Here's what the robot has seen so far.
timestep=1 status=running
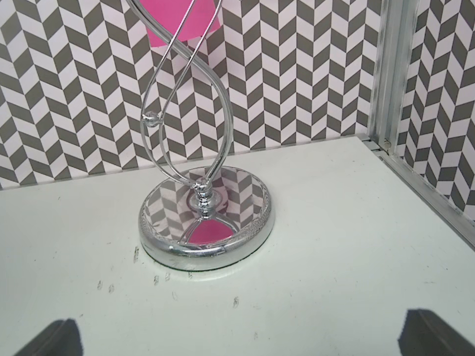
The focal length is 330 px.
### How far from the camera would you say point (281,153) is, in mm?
494 millimeters

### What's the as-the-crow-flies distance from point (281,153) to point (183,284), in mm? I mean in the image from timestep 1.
253 millimeters

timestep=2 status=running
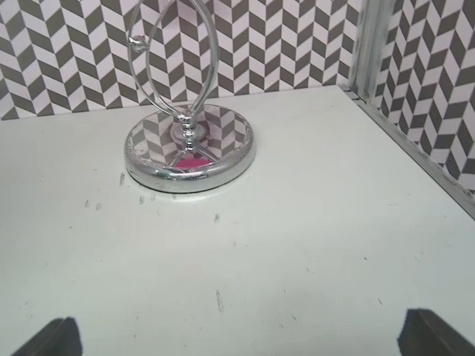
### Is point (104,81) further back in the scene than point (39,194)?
yes

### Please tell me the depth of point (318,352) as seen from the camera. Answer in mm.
225 millimeters

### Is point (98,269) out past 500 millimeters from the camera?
no

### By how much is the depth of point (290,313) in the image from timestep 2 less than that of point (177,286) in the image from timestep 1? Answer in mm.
60 millimeters

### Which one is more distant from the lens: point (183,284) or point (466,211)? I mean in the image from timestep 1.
point (466,211)

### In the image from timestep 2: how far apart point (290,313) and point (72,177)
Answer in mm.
246 millimeters

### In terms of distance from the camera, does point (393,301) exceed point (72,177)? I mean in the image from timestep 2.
no

